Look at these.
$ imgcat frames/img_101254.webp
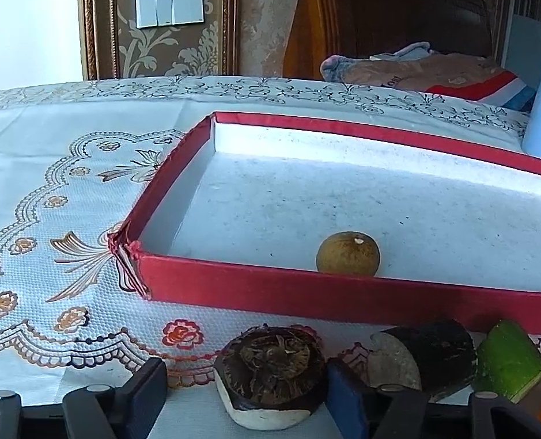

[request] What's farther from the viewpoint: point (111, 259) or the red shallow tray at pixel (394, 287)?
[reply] Point (111, 259)
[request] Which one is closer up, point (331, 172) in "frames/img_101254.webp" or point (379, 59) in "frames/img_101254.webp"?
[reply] Point (331, 172) in "frames/img_101254.webp"
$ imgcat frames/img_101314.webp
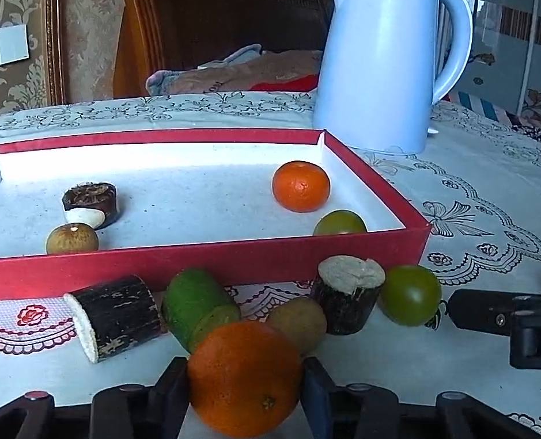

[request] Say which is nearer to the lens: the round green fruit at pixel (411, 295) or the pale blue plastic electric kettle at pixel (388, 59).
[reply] The round green fruit
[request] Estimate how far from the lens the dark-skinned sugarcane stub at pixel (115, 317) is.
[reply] Roughly 17.3 cm
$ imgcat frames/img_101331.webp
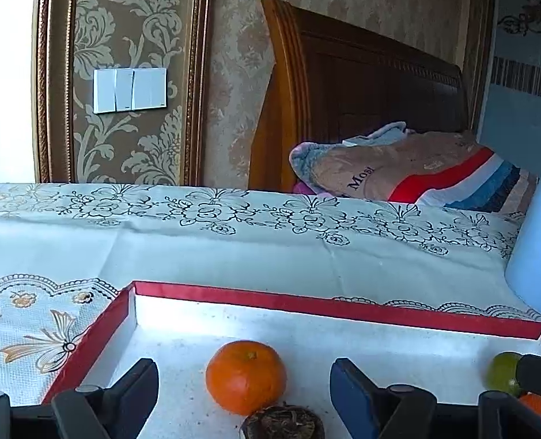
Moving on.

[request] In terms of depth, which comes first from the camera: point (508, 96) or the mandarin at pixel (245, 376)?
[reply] The mandarin at pixel (245, 376)
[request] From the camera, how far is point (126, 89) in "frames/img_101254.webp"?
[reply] Roughly 53.7 cm
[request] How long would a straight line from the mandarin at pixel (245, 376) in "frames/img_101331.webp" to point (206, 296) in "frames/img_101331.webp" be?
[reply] Roughly 7.6 cm
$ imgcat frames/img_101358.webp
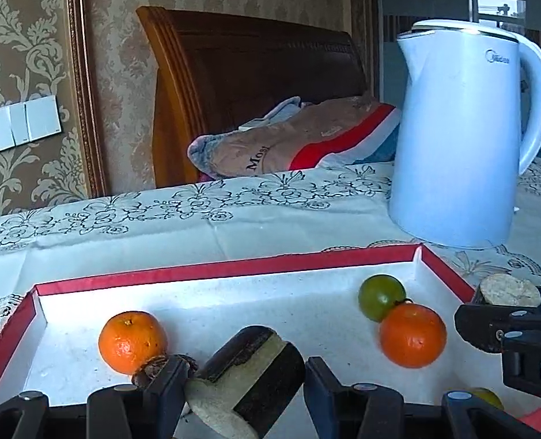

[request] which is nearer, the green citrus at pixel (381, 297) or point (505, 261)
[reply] The green citrus at pixel (381, 297)
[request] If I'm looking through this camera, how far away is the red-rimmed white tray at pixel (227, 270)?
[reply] Roughly 32.0 cm
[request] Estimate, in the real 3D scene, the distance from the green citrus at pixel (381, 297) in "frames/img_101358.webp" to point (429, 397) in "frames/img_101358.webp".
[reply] Roughly 8.2 cm
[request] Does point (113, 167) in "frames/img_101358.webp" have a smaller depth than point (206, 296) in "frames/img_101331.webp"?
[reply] No
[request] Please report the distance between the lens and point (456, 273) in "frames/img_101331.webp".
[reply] Roughly 41.9 cm
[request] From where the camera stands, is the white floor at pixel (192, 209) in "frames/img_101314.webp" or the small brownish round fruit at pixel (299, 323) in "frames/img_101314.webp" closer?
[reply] The small brownish round fruit
